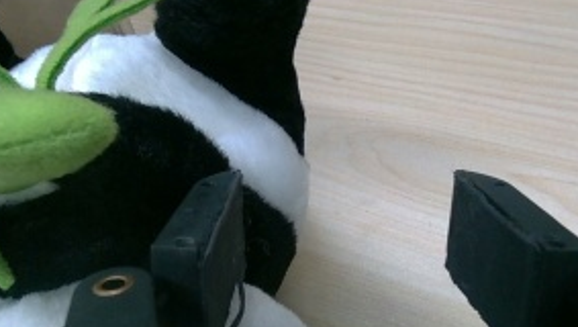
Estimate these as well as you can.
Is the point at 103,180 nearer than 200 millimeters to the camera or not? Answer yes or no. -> yes
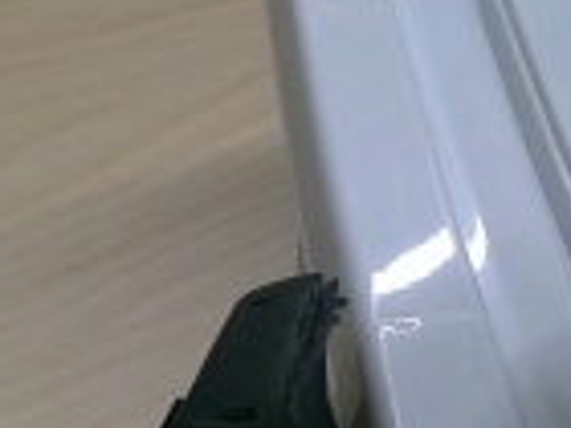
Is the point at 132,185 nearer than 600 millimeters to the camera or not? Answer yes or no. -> yes
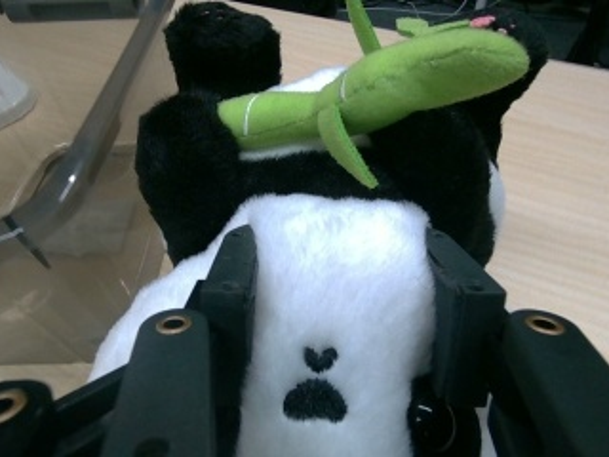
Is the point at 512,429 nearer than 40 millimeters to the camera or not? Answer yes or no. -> no
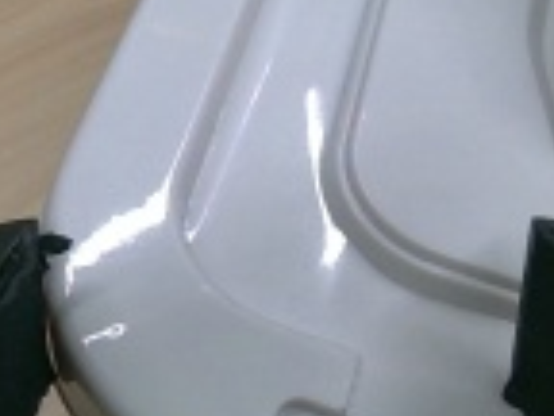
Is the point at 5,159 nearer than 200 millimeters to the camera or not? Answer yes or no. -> no
